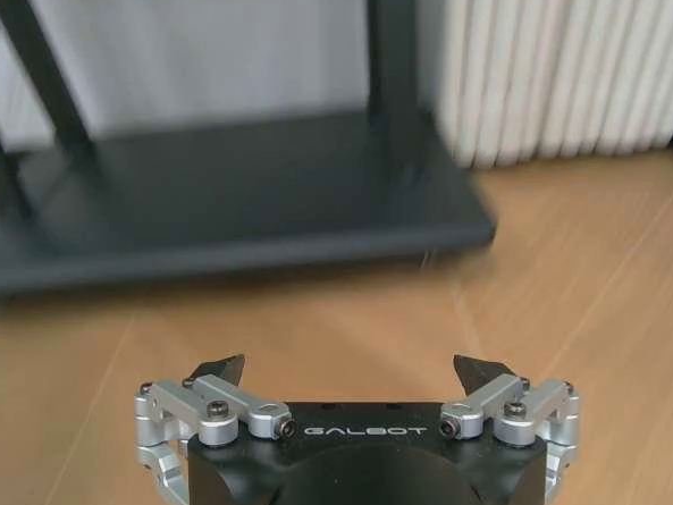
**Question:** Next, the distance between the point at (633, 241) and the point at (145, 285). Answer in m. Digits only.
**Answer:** 0.664

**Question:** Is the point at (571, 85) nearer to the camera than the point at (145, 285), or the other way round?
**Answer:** point at (145, 285)

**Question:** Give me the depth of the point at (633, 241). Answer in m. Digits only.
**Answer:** 0.606

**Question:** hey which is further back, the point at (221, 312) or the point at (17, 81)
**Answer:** point at (17, 81)

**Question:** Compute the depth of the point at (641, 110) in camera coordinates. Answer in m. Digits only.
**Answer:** 0.705

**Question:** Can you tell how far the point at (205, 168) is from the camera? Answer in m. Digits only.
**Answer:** 0.666

